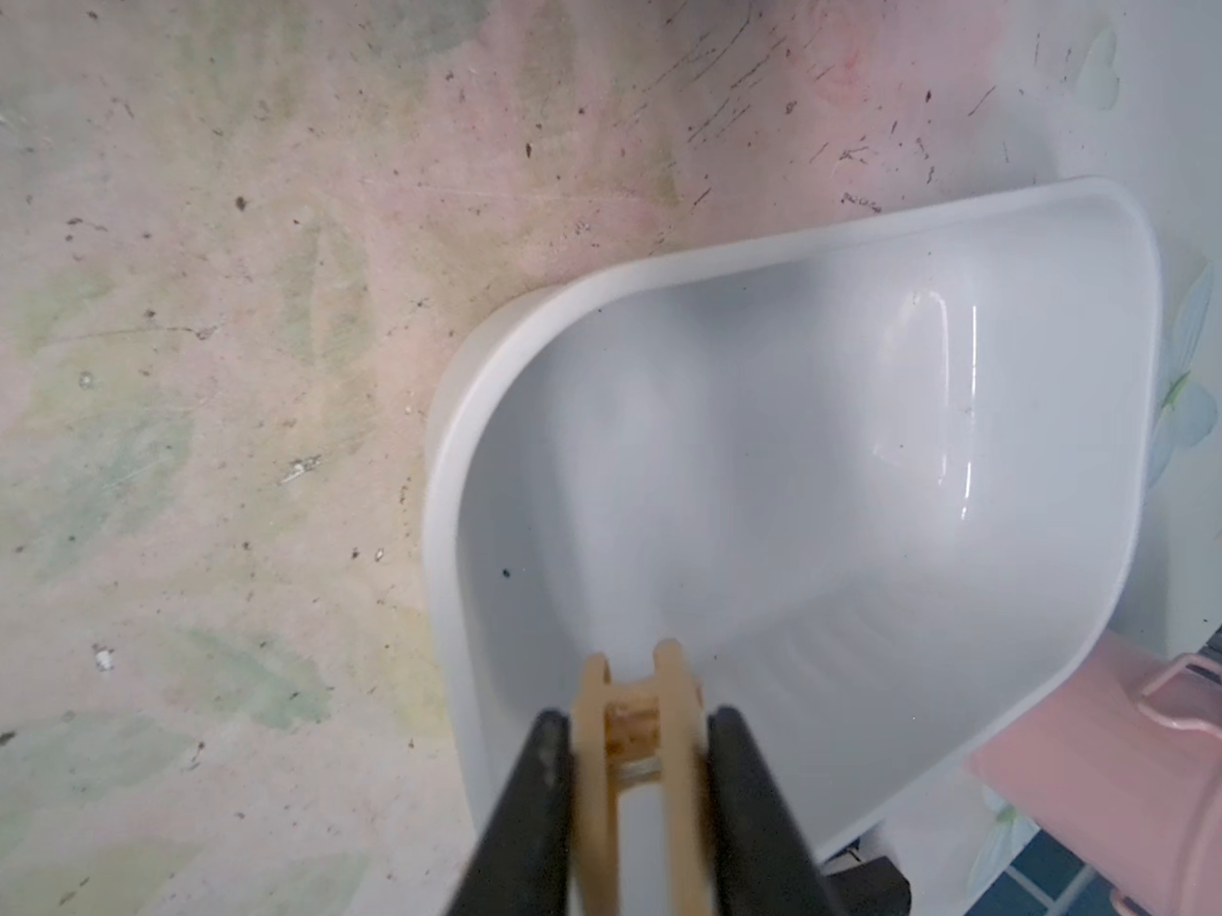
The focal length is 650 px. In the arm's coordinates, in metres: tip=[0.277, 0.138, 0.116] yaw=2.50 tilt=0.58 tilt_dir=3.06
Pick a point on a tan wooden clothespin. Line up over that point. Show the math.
Tan wooden clothespin: pixel (595, 727)
Spot straight below the gripper: (451, 499)
Offset right in the image ≈ -0.009 m, after correcting for the viewing angle (in raw pixels, the point is right of the landing spot)
Offset up in the image ≈ 0.008 m, after correcting for the viewing angle (in raw pixels, the point is below the landing spot)
Image right, in the arm's axes = (cos(yaw), sin(yaw)) = (cos(2.50), sin(2.50)) = (-0.801, 0.598)
Image up, in the arm's axes = (-sin(yaw), cos(yaw)) = (-0.598, -0.801)
Move = offset right × image right + offset up × image up = -0.009 × (-0.801, 0.598) + 0.008 × (-0.598, -0.801) = (0.002, -0.012) m
Target = tip + move = (0.277, 0.138) + (0.002, -0.012) = (0.279, 0.126) m
Length of the move = √(0.002² + (-0.012)²) = 0.012 m
Lined up to begin with (within 0.02 m)? 0.012 < 0.02, so yes
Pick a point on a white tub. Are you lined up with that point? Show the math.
White tub: pixel (789, 465)
Spot straight below the gripper: (451, 499)
Offset right in the image ≈ 0.118 m
Offset up in the image ≈ -0.006 m, after correcting for the viewing angle (in raw pixels, the point is above the landing spot)
Image right, in the arm's axes = (cos(yaw), sin(yaw)) = (cos(2.50), sin(2.50)) = (-0.801, 0.598)
Image up, in the arm's axes = (-sin(yaw), cos(yaw)) = (-0.598, -0.801)
Move = offset right × image right + offset up × image up = 0.118 × (-0.801, 0.598) + (-0.006) × (-0.598, -0.801) = (-0.091, 0.075) m
Target = tip + move = (0.277, 0.138) + (-0.091, 0.075) = (0.186, 0.213) m
Length of the move = √((-0.091)² + 0.075²) = 0.118 m
Lined up (within 0.02 m)? 0.118 ≥ 0.02, so no
